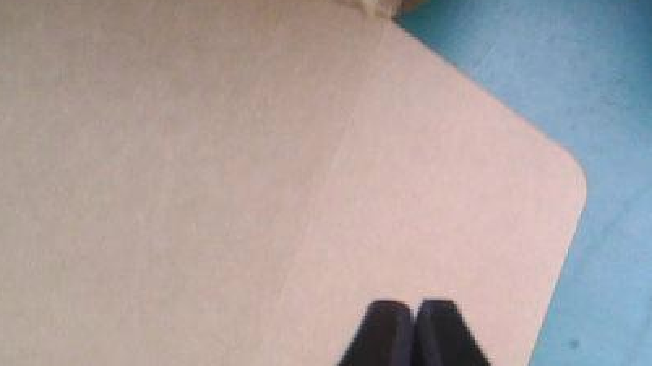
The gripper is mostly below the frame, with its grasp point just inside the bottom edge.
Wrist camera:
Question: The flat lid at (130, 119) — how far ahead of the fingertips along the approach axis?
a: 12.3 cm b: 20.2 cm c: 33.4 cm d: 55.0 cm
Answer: b

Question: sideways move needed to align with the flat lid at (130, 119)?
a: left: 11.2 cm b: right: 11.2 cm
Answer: a

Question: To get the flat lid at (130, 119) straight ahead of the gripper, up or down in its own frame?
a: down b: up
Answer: a

